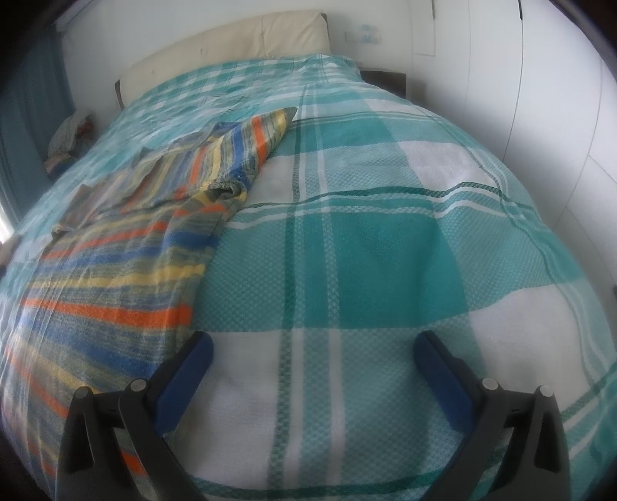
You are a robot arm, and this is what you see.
Which is closest to the camera between the surface at <252, 426> and the surface at <287, 185>? Reply in plain English. That's the surface at <252, 426>.
Which is closest to the camera between the surface at <316, 194> and the surface at <417, 98>? Reply in plain English. That's the surface at <316, 194>.
Which is closest to the camera between the surface at <430, 161> and the surface at <230, 275>? Reply in plain English. That's the surface at <230, 275>.
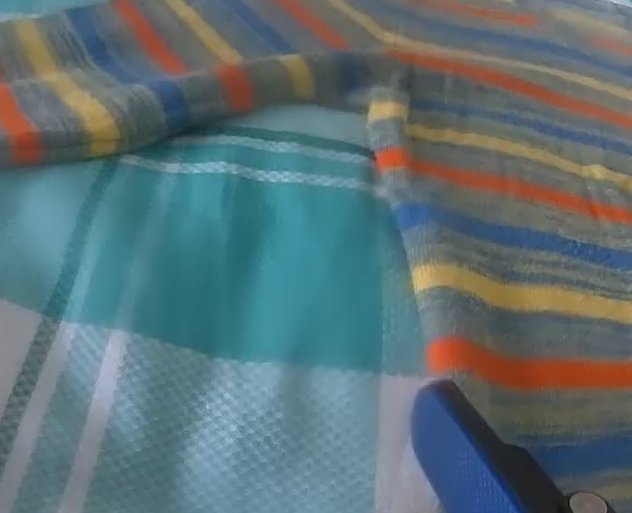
Which is closest to the camera between the surface at <363, 154> and the surface at <428, 234>? Reply in plain English. That's the surface at <428, 234>.
Which is closest to the camera between the surface at <12, 455> and the surface at <292, 122>? Reply in plain English. That's the surface at <12, 455>.
Which is closest to the camera between the surface at <418, 53> and the surface at <563, 319>? Reply in plain English. That's the surface at <563, 319>.
